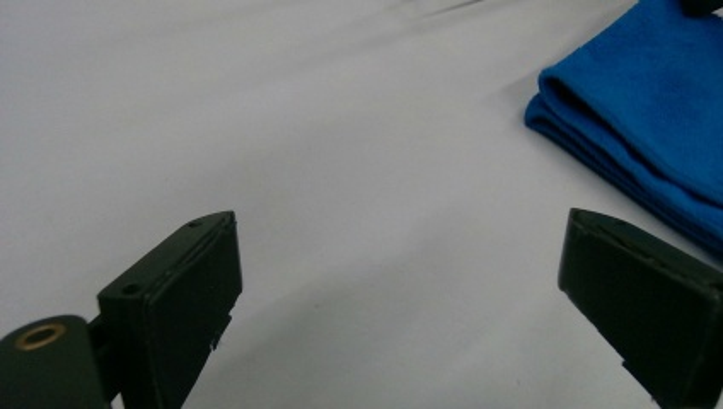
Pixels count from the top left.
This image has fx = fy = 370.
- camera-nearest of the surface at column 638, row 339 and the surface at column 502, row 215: The surface at column 638, row 339.
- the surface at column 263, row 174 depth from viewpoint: 158mm.
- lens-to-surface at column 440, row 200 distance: 159mm.
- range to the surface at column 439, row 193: 161mm.
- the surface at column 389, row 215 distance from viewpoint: 153mm.
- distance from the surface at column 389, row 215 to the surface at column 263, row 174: 56mm.
